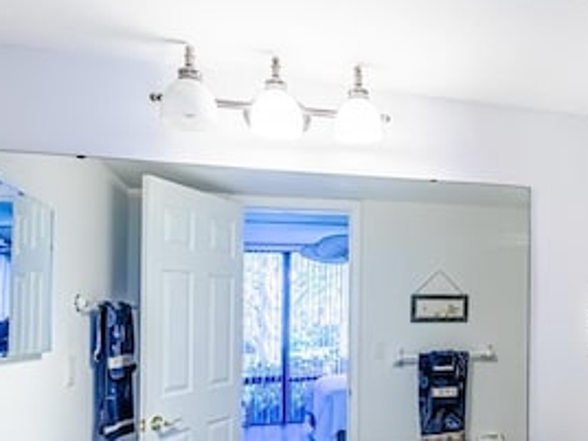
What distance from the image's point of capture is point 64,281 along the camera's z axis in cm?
174

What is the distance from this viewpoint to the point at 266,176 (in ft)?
6.03

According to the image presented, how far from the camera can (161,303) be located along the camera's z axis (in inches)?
70.1

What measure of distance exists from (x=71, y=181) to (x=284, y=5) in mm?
767

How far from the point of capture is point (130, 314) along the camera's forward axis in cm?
176

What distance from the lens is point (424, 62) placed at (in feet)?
5.46

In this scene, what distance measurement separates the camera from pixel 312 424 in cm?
175

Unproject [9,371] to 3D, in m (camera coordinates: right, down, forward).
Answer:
(-0.71, 0.41, 1.66)

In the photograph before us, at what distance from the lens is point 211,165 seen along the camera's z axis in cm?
182

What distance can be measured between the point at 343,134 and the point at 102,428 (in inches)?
42.1

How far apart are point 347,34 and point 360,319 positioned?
825mm

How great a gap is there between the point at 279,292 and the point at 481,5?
3.19 feet

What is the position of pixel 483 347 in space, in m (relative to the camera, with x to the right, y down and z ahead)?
(0.64, 0.43, 1.82)

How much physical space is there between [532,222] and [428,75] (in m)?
0.61

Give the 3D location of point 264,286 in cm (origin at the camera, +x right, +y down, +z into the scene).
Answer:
(-7, 21, 181)

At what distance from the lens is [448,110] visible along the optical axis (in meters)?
1.91

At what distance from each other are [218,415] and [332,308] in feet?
1.54

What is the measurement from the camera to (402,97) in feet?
6.24
